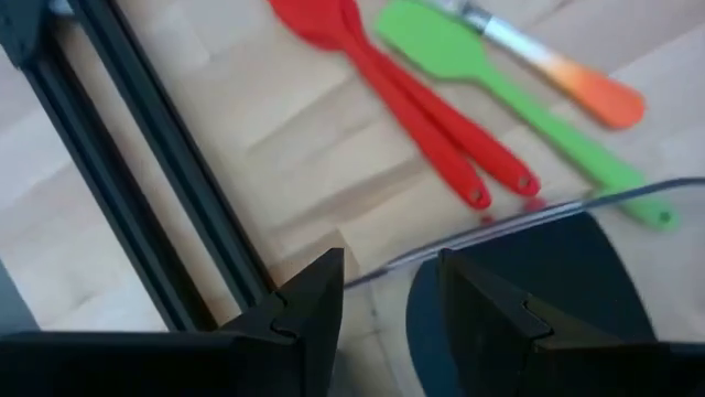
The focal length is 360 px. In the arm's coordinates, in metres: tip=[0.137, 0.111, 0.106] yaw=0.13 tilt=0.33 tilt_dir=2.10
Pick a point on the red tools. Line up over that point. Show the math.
Red tools: pixel (386, 88)
Going straight down, the gripper lands at: (397, 224)
Offset right in the picture: about -0.006 m
Offset up in the picture: about 0.082 m
Picture right, in the arm's axes = (cos(yaw), sin(yaw)) = (cos(0.13), sin(0.13)) = (0.992, 0.130)
Picture up, in the arm's axes = (-sin(yaw), cos(yaw)) = (-0.130, 0.992)
Move = offset right * picture right + offset up * picture up = -0.006 * (0.992, 0.130) + 0.082 * (-0.130, 0.992) = (-0.017, 0.081) m
New position = tip + move = (0.137, 0.111) + (-0.017, 0.081) = (0.120, 0.192) m
Length of the move = sqrt((-0.017)^2 + 0.081^2) = 0.083 m
Lined up before moving (within 0.02 m)? 0.083 >= 0.02, so no
